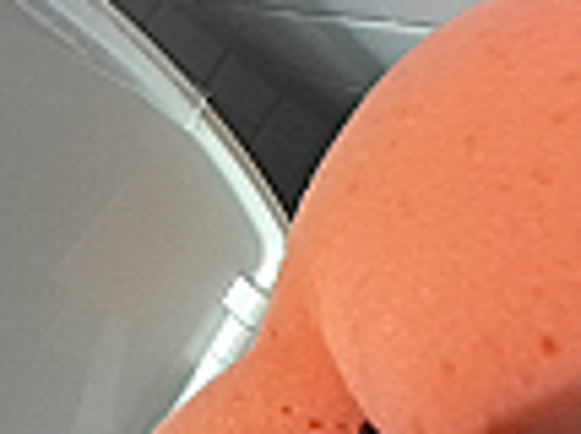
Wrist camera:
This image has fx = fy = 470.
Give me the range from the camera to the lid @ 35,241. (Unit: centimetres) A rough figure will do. 23 cm
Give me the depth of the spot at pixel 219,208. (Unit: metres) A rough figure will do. 0.26 m
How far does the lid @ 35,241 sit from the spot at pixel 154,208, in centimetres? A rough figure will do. 5 cm
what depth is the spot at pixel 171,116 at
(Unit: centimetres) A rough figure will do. 23 cm
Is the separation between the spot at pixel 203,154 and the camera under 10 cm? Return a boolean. false
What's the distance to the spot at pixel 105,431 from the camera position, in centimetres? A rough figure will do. 27 cm
